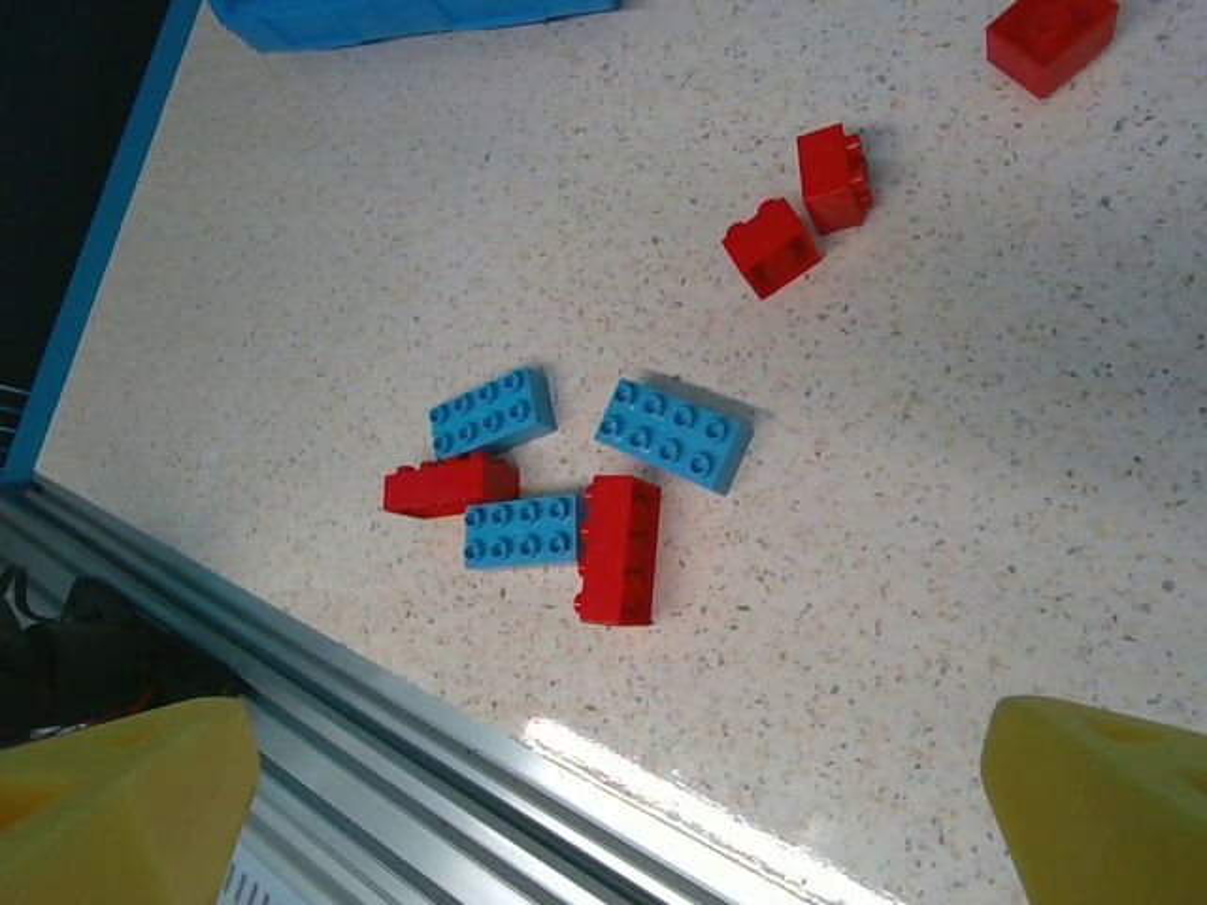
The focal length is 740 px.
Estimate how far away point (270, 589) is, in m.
0.452
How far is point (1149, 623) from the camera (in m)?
0.246
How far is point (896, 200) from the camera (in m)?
0.316
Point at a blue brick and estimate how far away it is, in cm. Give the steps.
Position in the image: (698, 444)
Edges: (607, 406), (740, 461)
Size in the image = sqrt((740 - 607)^2 + (461 - 406)^2) = 144 px
Actual size ≈ 6.6 cm
Depth = focal length * actual size / size in the image = 740 * 6.6 / 144 = 33.9 cm
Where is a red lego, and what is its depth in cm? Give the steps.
Position in the image: (617, 560)
Edges: (612, 625), (624, 475)
Size in the image = sqrt((624 - 612)^2 + (625 - 475)^2) = 150 px
Actual size ≈ 6.3 cm
Depth = focal length * actual size / size in the image = 740 * 6.3 / 150 = 31.1 cm
